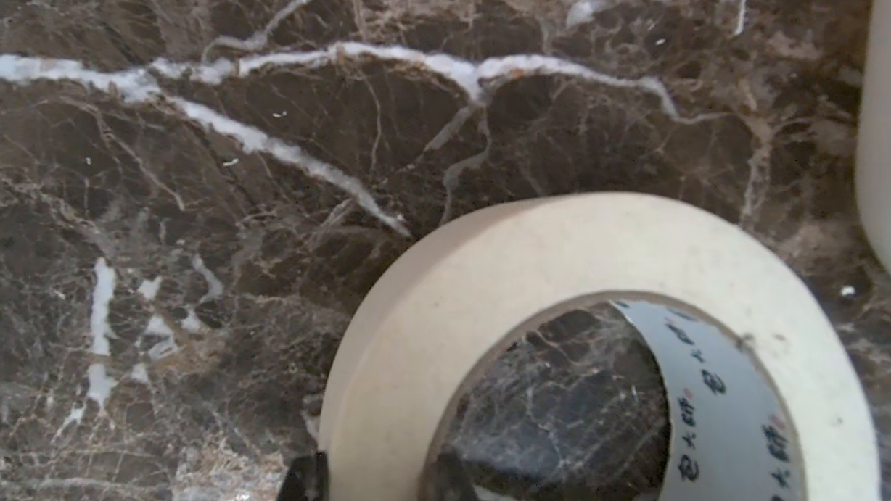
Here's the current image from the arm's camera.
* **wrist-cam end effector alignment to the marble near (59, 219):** 95 millimetres to the left / 17 millimetres up
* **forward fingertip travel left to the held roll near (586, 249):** 18 millimetres
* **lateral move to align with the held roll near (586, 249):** 41 millimetres to the right
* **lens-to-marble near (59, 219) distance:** 147 millimetres
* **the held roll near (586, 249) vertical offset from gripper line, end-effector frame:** 38 millimetres up
